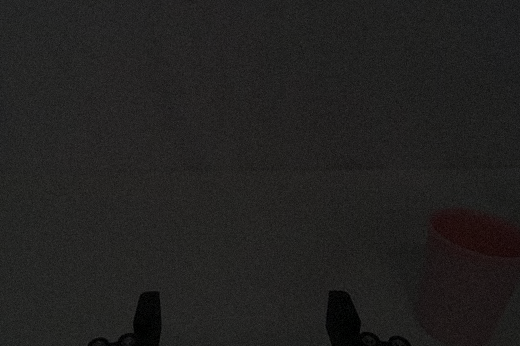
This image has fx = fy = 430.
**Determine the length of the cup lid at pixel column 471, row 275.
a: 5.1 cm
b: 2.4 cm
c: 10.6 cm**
c

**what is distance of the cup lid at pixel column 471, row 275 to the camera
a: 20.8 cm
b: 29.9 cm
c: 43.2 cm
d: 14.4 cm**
b

